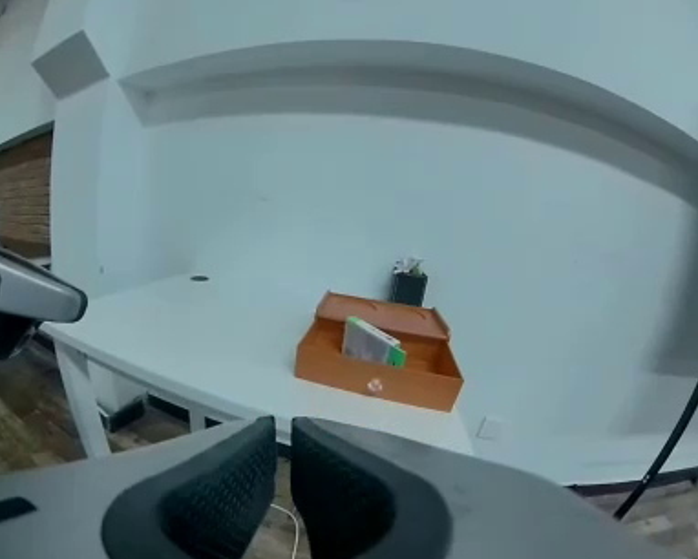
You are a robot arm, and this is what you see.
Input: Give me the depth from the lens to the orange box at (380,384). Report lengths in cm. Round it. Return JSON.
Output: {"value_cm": 45}
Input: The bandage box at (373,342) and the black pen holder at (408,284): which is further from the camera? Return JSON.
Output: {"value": "black pen holder"}
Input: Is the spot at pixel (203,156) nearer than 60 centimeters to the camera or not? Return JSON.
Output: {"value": false}
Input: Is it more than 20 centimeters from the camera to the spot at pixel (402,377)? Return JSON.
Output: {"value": true}
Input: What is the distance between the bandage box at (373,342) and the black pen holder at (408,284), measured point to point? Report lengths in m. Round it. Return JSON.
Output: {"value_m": 0.44}
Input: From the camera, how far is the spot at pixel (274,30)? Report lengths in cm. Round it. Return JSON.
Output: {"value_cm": 68}
